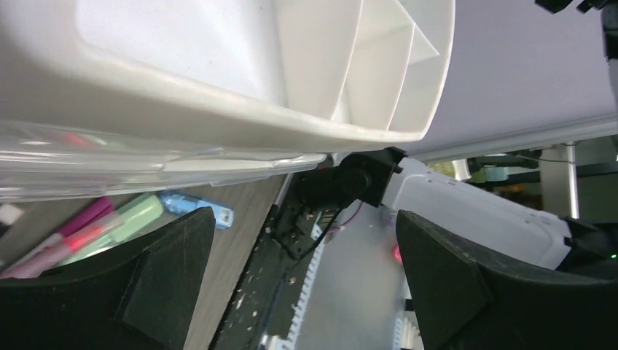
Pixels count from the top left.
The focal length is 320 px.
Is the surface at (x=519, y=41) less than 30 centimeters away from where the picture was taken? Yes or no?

No

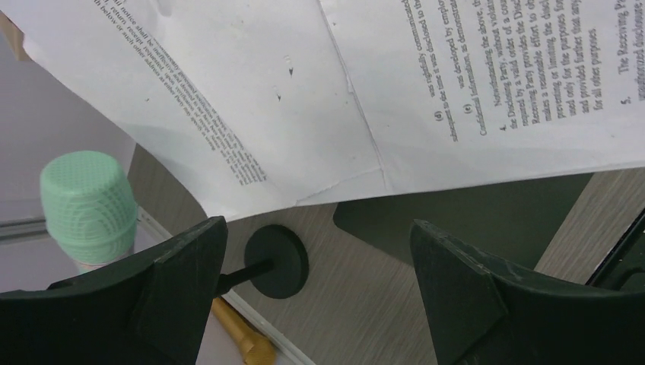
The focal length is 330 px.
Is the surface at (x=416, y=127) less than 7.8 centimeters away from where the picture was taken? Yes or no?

No

